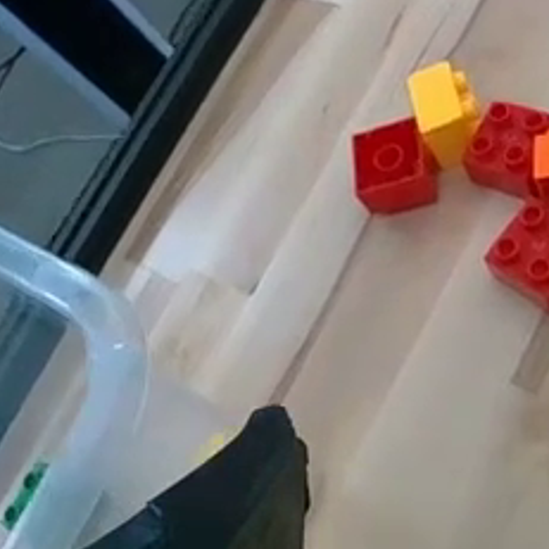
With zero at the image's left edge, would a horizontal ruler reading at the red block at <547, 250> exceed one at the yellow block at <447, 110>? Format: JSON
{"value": "yes"}
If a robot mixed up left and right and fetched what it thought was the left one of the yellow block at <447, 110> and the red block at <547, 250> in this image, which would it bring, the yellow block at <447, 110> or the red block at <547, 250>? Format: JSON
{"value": "the red block"}
